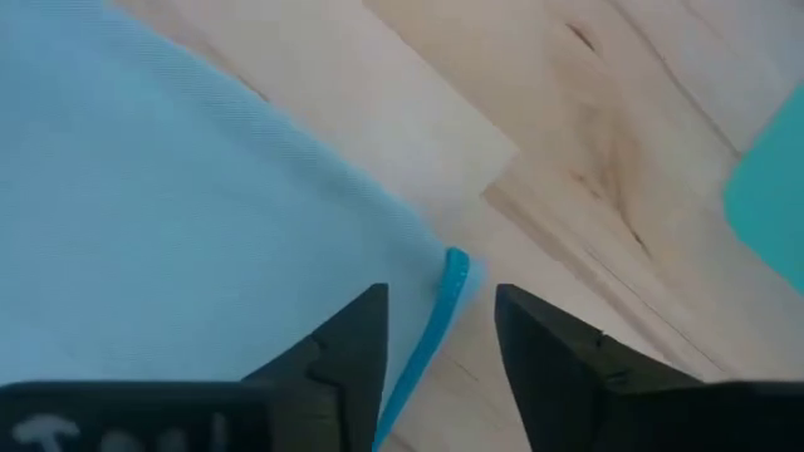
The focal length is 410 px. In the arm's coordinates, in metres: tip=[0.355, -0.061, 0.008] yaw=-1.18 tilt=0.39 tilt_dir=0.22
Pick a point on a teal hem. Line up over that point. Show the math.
Teal hem: at (454, 279)
Spot straight below the gripper: (431, 288)
Offset right in the image ≈ 0.007 m
Offset up in the image ≈ 0.003 m
Image right, in the arm's axes = (cos(yaw), sin(yaw)) = (cos(-1.18), sin(-1.18)) = (0.381, -0.925)
Image up, in the arm's axes = (-sin(yaw), cos(yaw)) = (0.925, 0.381)
Move = offset right * image right + offset up * image up = 0.007 * (0.381, -0.925) + 0.003 * (0.925, 0.381) = (0.005, -0.005) m
New position = tip + move = (0.355, -0.061) + (0.005, -0.005) = (0.360, -0.066) m
Length of the move = sqrt(0.005^2 + (-0.005)^2) = 0.007 m
Lined up to begin with (within 0.02 m)? 0.007 < 0.02, so yes
